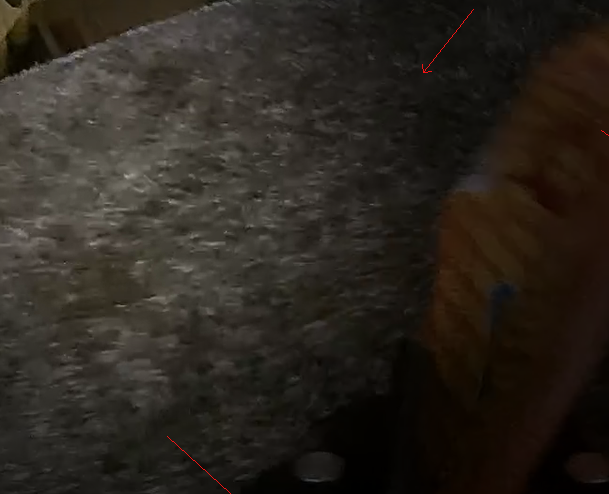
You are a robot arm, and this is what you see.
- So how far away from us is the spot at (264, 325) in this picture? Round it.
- approx. 0.14 meters
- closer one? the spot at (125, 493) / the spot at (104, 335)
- the spot at (125, 493)
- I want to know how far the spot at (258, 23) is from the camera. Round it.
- approx. 0.20 meters
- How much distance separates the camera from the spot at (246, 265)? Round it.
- approx. 0.15 meters
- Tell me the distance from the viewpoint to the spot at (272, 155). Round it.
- approx. 0.17 meters
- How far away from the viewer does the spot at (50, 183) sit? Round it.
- approx. 0.19 meters
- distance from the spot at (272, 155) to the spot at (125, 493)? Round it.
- approx. 0.10 meters
